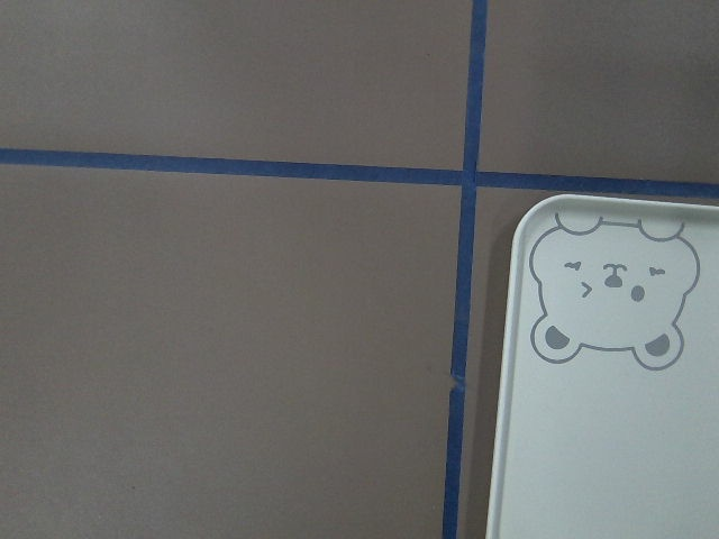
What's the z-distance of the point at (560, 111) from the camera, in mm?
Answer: Looks like 340 millimetres.
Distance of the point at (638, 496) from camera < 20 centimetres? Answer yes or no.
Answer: No.
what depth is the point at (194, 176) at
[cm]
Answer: 34.4 centimetres, roughly.
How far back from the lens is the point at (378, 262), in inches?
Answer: That's 13.6 inches.
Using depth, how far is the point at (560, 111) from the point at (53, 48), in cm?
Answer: Best guess: 33.4 centimetres.
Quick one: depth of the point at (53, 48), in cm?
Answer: Its depth is about 34.0 centimetres.
